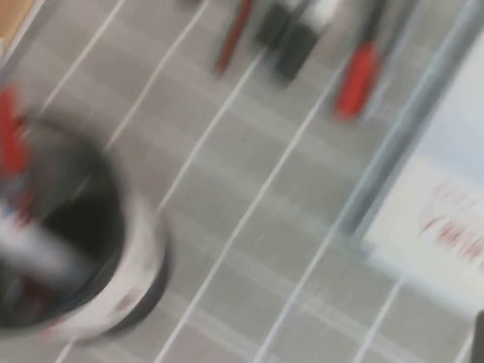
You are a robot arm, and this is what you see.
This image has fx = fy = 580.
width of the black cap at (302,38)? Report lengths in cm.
1.7 cm
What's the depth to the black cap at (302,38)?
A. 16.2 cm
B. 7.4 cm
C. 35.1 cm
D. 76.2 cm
C
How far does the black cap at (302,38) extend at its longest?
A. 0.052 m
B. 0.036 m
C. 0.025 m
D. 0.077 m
B
